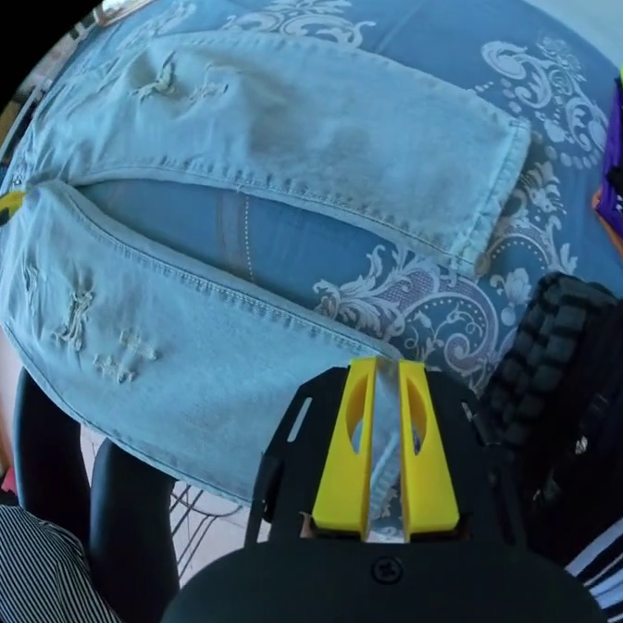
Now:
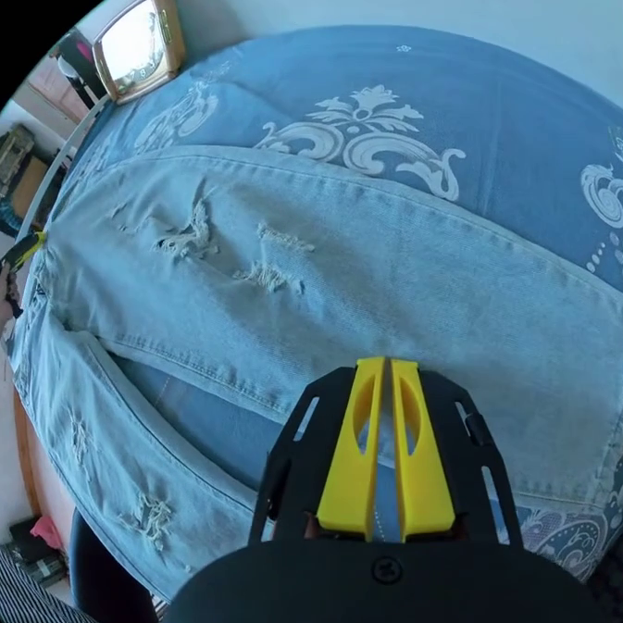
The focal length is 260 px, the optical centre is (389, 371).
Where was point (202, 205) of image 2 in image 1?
[169, 66]
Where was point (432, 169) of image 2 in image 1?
[344, 31]
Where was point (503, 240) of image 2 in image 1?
[387, 65]
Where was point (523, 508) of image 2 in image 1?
[383, 251]
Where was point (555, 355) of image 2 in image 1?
[420, 132]
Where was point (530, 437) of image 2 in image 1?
[388, 181]
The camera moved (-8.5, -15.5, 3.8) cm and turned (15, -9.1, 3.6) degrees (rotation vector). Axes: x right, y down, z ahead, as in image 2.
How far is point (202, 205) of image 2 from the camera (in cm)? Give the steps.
Same point in image 1: (169, 66)
Lens distortion: too large to triangulate
Depth ~ 18.5 cm
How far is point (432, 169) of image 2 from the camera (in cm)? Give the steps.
Same point in image 1: (344, 31)
Lens distortion: too large to triangulate
Depth ~ 19.3 cm
